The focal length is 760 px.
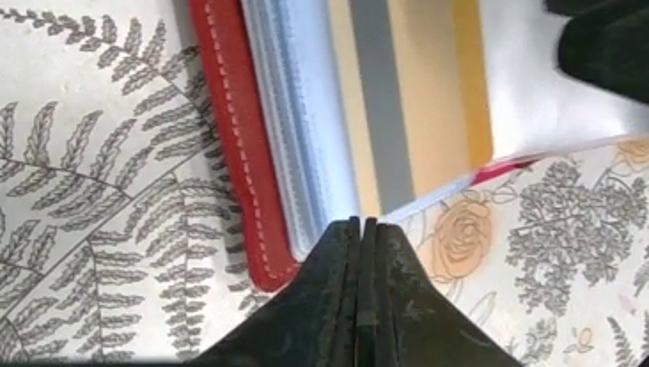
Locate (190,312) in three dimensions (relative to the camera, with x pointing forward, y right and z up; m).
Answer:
(0.194, -0.033, -0.032)

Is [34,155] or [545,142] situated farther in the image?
[545,142]

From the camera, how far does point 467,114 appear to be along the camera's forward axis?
217mm

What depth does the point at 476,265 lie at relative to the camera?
0.25 metres

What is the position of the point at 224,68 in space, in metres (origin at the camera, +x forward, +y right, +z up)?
(0.180, -0.023, 0.027)

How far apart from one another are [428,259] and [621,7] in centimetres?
10.7

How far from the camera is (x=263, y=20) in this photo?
17.7 cm

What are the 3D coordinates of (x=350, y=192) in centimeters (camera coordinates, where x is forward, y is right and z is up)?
(19.7, 0.7, -0.2)

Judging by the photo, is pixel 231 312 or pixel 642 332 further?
pixel 642 332

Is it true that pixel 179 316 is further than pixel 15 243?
Yes

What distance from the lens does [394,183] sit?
205 mm

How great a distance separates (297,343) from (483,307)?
184mm

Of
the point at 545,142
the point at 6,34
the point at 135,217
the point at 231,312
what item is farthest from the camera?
the point at 545,142

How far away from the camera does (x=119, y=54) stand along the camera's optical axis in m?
0.17

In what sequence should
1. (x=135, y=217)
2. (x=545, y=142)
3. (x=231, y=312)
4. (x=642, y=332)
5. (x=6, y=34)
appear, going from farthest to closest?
(x=642, y=332)
(x=545, y=142)
(x=231, y=312)
(x=135, y=217)
(x=6, y=34)

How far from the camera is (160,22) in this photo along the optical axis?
174 millimetres

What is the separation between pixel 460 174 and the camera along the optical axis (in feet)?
0.72

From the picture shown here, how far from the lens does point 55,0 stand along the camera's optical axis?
6.32 inches

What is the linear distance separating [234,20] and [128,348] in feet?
0.27

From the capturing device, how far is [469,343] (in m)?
0.09

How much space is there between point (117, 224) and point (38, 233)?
0.02m

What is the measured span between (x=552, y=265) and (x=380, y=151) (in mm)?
111

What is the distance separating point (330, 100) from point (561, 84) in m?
0.09
